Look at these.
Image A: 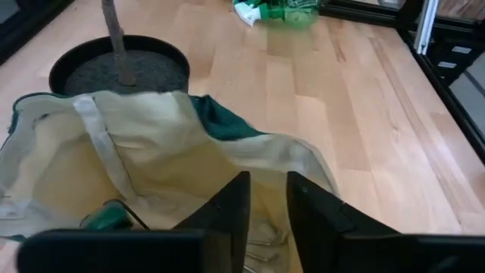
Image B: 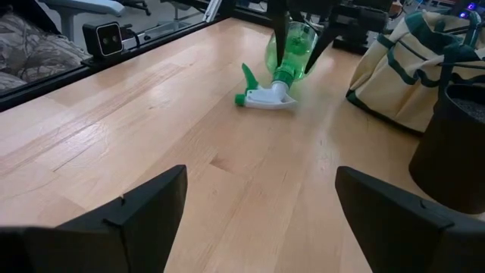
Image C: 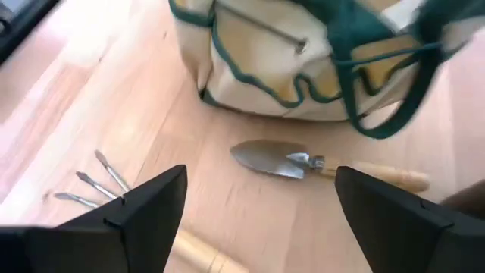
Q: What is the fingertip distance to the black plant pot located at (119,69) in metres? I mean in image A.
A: 0.196
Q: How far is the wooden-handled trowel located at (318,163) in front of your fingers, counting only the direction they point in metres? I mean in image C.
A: 0.098
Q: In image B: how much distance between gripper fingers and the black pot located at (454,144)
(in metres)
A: 0.222
